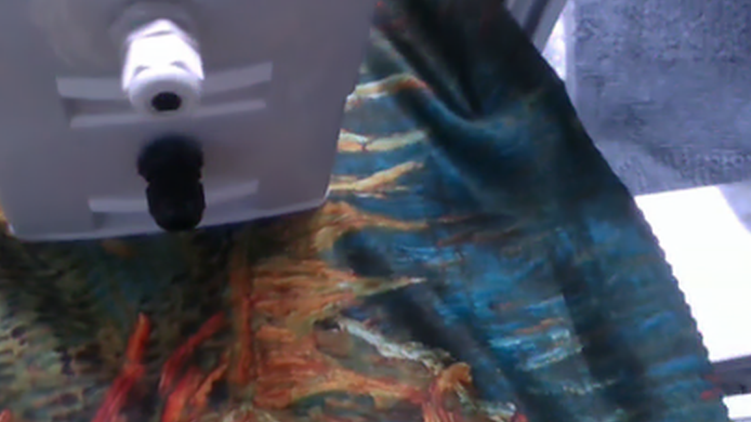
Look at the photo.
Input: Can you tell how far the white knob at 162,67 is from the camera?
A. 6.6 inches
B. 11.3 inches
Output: B
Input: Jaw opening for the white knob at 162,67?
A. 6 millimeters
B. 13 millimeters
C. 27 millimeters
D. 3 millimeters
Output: C
